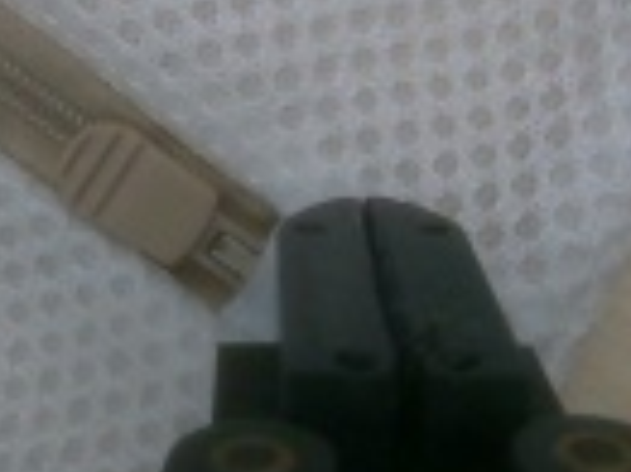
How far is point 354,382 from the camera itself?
0.213 ft

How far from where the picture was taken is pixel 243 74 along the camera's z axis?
0.11 meters

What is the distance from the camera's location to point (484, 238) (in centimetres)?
10.3

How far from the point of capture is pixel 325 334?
6.9 centimetres

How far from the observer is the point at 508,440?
2.52 inches

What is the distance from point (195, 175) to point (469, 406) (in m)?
0.05

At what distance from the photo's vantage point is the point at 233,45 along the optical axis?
4.45 inches

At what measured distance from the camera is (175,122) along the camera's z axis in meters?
0.11

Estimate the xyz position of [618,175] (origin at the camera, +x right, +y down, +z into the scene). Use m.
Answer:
(0.031, -0.006, 0.108)

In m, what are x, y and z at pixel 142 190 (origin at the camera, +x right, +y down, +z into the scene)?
(-0.018, -0.005, 0.105)

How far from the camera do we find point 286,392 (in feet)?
0.22

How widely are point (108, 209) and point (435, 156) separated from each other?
0.03 meters

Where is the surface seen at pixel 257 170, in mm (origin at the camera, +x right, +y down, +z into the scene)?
(-6, -7, 110)

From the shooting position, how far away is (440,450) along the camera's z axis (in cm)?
6.6

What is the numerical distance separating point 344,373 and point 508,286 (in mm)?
41
